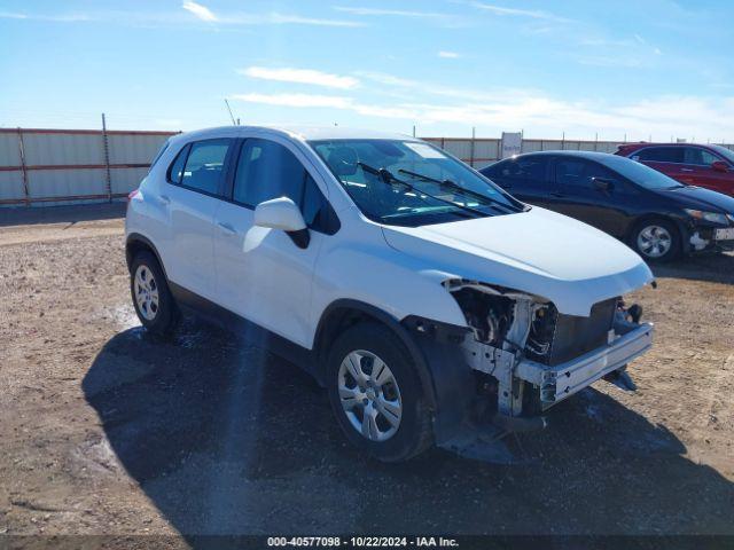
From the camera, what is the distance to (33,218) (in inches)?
576

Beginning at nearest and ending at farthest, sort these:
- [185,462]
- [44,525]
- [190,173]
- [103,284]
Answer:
[44,525] < [185,462] < [190,173] < [103,284]

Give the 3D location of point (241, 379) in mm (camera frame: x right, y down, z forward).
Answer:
(-969, 810, 4645)

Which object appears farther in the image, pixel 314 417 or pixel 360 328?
pixel 314 417

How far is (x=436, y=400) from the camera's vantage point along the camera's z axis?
3.06 meters

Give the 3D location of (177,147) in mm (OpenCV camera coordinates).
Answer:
(-1652, -1113, 5238)

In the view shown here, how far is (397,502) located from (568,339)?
127 centimetres

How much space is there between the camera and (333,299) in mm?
3486

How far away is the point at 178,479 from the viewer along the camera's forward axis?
337 cm

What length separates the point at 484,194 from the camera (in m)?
4.45

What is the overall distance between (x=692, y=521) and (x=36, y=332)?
5534mm

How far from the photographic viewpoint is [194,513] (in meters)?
3.07

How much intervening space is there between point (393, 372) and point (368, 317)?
0.38 metres

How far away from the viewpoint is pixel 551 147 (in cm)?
2830

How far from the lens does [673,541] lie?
2912mm

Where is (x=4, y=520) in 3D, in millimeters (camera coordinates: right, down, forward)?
(-1812, 1228, 3004)

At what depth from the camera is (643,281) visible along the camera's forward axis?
3.48m

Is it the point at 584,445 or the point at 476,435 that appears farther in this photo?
the point at 584,445

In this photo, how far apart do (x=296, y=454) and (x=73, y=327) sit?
3386 millimetres

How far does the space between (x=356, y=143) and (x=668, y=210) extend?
6116 mm

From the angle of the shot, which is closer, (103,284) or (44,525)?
(44,525)

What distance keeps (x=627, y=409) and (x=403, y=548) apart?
2.20m

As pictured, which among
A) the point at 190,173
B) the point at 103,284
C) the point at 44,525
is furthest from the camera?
the point at 103,284
